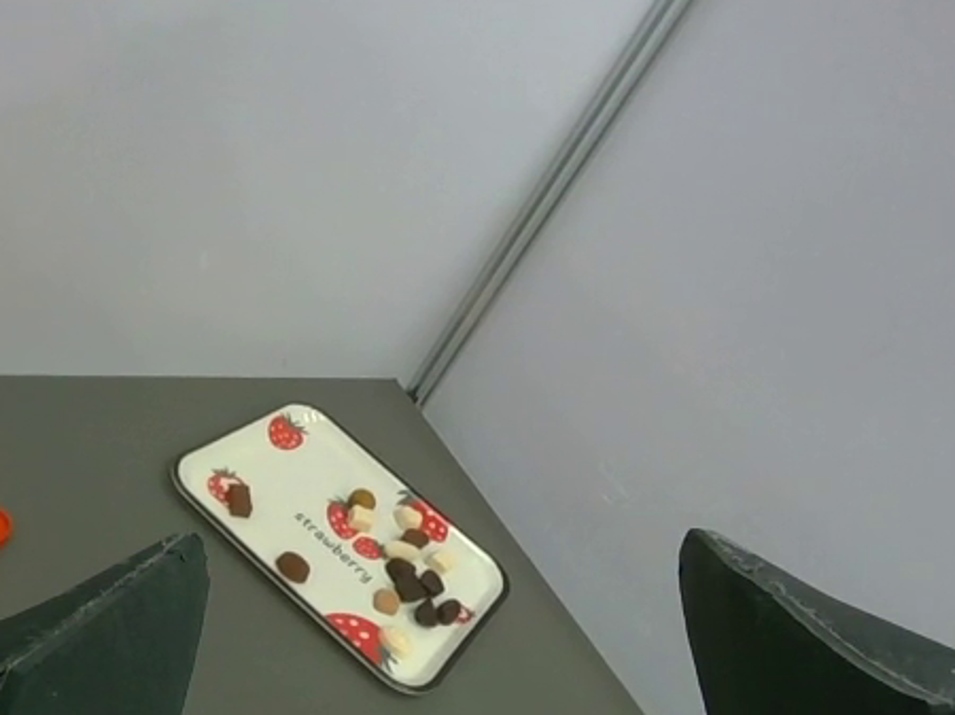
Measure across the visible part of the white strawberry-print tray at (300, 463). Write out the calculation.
Actual span: about 35.0 cm
Edge pixels: (224, 437), (465, 642)
Apparent span = sqrt((465 - 224)^2 + (642 - 437)^2) = 316 px
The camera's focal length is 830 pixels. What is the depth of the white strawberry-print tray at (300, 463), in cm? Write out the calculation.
Depth = focal length * actual span / apparent span = 830 * 35.0 / 316 = 91.9 cm
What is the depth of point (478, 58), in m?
0.88
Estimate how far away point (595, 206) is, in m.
1.04
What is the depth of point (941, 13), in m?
0.76
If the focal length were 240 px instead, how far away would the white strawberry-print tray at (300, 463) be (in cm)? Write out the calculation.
Depth = focal length * actual span / apparent span = 240 * 35.0 / 316 = 26.6 cm
